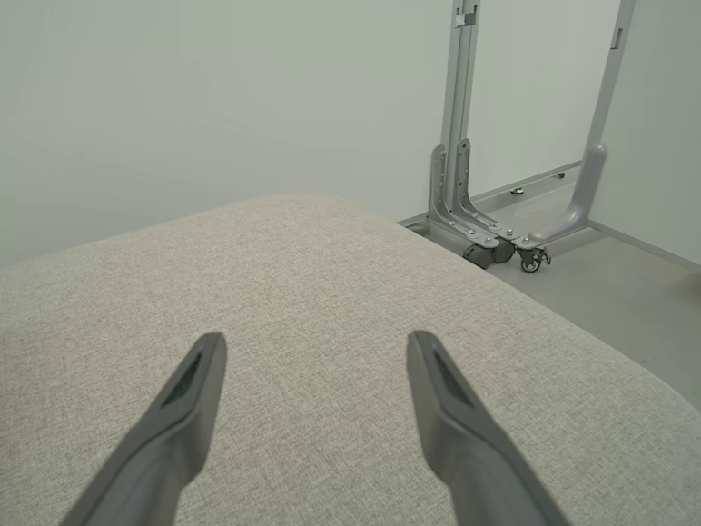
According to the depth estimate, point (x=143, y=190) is 0.749 metres from the camera.
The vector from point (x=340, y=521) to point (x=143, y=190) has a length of 0.709 metres.
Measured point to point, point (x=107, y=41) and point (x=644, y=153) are 0.926 metres apart.
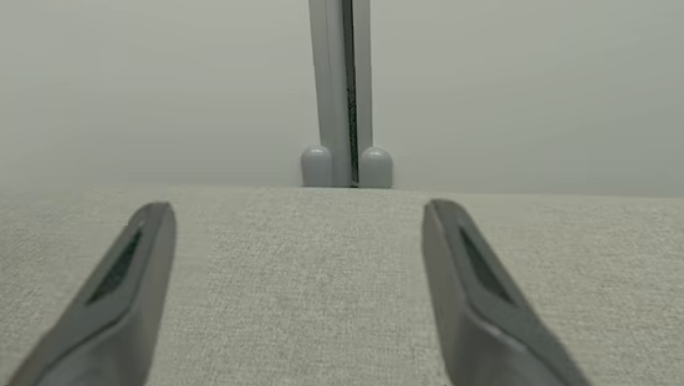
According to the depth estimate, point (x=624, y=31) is 0.641 metres from the camera.
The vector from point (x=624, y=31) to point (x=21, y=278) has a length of 0.600 metres.
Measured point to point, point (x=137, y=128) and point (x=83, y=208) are 0.382 metres apart.
